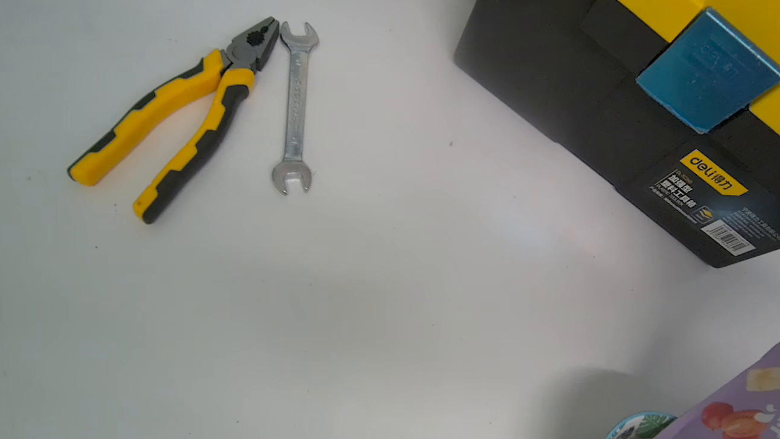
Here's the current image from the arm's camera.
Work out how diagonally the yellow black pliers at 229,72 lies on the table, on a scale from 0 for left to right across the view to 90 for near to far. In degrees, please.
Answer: 61°
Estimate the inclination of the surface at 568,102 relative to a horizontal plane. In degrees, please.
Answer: 84°
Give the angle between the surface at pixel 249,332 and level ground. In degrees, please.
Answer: 0°
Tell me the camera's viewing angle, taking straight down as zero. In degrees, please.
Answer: 30°
